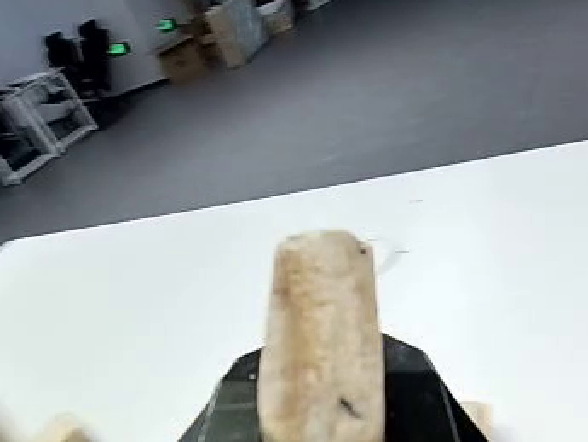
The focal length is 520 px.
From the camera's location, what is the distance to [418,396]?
67 millimetres

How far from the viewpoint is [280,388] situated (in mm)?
58

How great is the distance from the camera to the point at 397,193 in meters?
0.437

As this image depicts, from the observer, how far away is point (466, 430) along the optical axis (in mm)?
62

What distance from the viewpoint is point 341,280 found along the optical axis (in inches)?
2.67
